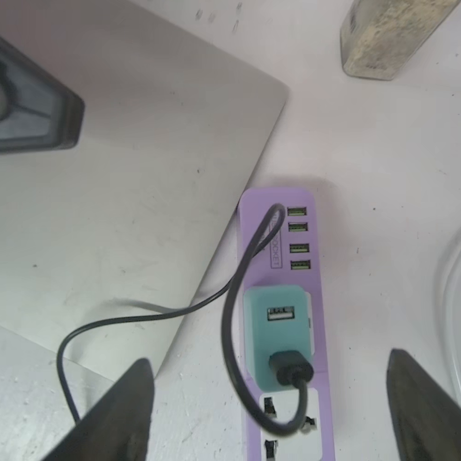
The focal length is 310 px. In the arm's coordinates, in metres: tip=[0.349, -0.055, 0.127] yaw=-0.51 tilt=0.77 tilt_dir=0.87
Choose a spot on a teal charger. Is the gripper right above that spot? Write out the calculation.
Teal charger: pixel (277, 330)
Spot straight below the gripper: (221, 329)
Offset right in the picture ~ 0.024 m
Offset up in the picture ~ 0.004 m
Picture right, in the arm's axes = (cos(yaw), sin(yaw)) = (cos(-0.51), sin(-0.51)) = (0.873, -0.488)
Picture up, in the arm's axes = (-sin(yaw), cos(yaw)) = (0.488, 0.873)
Move = offset right * picture right + offset up * picture up = 0.024 * (0.873, -0.488) + 0.004 * (0.488, 0.873) = (0.023, -0.008) m
Target = tip + move = (0.349, -0.055) + (0.023, -0.008) = (0.372, -0.063) m
Length of the move = sqrt(0.023**2 + (-0.008)**2) = 0.024 m
Lined up (within 0.02 m)? 0.024 >= 0.02, so no
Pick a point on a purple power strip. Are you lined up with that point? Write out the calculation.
Purple power strip: pixel (255, 276)
Spot straight below the gripper: (221, 329)
Offset right in the picture ~ 0.017 m
Offset up in the picture ~ 0.030 m
Picture right, in the arm's axes = (cos(yaw), sin(yaw)) = (cos(-0.51), sin(-0.51)) = (0.873, -0.488)
Picture up, in the arm's axes = (-sin(yaw), cos(yaw)) = (0.488, 0.873)
Move = offset right * picture right + offset up * picture up = 0.017 * (0.873, -0.488) + 0.030 * (0.488, 0.873) = (0.029, 0.018) m
Target = tip + move = (0.349, -0.055) + (0.029, 0.018) = (0.378, -0.037) m
Length of the move = sqrt(0.029**2 + 0.018**2) = 0.034 m
Lined up (within 0.02 m)? 0.034 >= 0.02, so no
